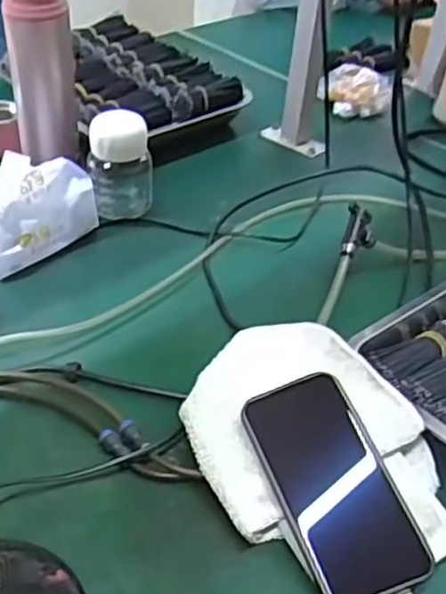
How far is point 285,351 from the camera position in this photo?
0.585m

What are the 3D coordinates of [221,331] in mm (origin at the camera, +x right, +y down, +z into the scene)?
(-3, 35, 670)

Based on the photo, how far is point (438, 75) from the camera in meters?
1.050

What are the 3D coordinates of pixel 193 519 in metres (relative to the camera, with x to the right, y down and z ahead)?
(-0.022, 0.167, 0.495)

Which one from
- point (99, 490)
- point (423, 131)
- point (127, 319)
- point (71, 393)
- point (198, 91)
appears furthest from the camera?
point (423, 131)

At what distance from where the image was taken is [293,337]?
605 mm

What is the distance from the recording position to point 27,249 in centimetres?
72.8

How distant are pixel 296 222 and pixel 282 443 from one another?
380mm

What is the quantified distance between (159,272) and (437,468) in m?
0.350

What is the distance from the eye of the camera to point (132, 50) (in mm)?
1067

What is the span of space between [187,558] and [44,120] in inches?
22.49

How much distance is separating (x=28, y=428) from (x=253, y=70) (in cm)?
72.6

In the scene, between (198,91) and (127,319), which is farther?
(198,91)

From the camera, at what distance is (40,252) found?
0.749 metres

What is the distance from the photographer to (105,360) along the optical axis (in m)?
0.614

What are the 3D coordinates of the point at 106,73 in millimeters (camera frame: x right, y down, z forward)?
(-169, -314, 999)

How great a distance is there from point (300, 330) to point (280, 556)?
0.683 feet

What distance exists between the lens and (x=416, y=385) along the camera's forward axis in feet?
1.916

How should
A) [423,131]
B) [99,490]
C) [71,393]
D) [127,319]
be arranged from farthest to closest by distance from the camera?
[423,131]
[127,319]
[71,393]
[99,490]

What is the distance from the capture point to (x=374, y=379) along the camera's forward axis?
556 millimetres

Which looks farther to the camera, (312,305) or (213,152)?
(213,152)

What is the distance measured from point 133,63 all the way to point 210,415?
66.7cm

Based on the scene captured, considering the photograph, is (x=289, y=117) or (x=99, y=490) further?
(x=289, y=117)
